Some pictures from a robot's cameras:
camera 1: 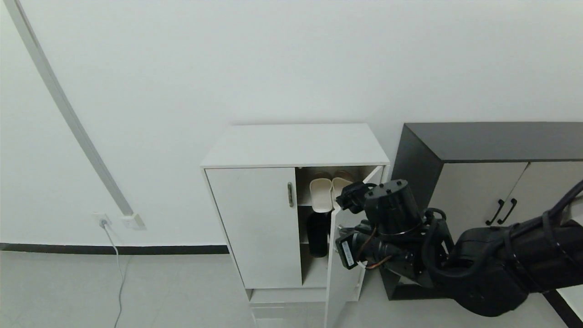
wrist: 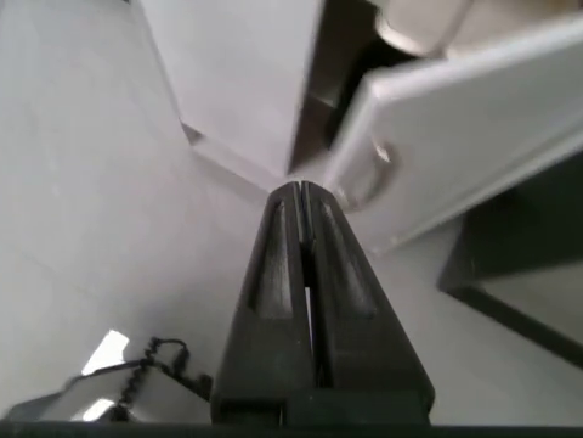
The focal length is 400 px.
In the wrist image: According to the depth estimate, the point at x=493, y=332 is 828 millimeters from the camera.
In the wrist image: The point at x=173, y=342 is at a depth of 766 millimeters.
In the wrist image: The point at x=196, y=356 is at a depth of 751 millimeters.
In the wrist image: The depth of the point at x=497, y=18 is 404 millimeters.
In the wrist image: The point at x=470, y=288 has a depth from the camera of 765 millimeters.
